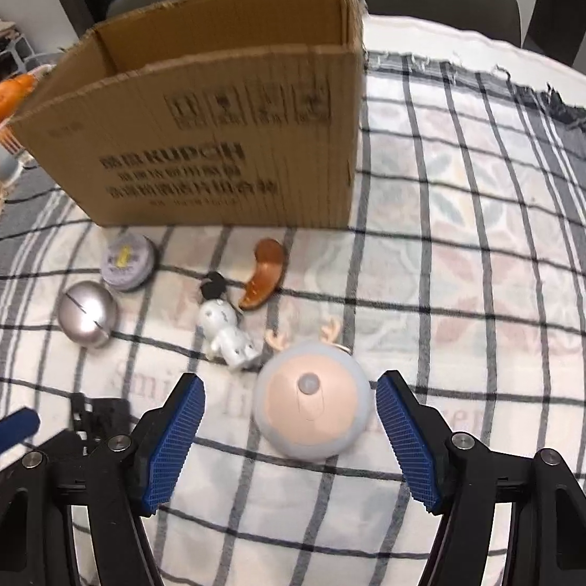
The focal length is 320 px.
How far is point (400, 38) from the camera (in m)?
0.369
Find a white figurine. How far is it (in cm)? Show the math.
Pixel: (226, 340)
Edges: (202, 303), (243, 368)
Apparent size = sqrt((243 - 202)**2 + (368 - 303)**2) = 77 px
Real size ~ 5.0 cm
Distance = focal length * real size / apparent size = 320 * 5.0 / 77 = 20.8 cm
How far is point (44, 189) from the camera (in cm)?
31.5
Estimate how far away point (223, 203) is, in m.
0.222
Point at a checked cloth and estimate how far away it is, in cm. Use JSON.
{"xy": [487, 269], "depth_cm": 22.1}
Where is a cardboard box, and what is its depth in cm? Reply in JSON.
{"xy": [218, 105], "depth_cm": 13.7}
